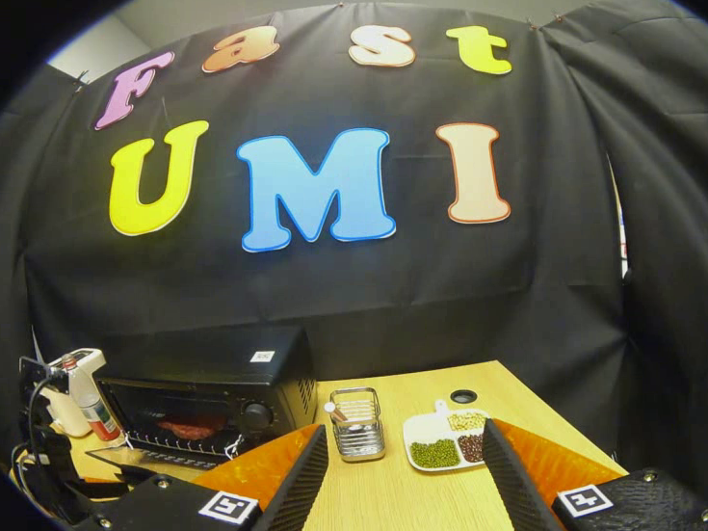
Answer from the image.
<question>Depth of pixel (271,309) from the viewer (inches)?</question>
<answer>26.9in</answer>
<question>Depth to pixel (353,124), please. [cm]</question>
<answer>68.0cm</answer>
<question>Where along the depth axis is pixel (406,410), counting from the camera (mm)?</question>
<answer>495mm</answer>
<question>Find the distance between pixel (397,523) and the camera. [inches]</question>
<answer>8.9in</answer>
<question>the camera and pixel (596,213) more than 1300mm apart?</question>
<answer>No</answer>
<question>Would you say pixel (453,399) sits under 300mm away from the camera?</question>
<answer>No</answer>
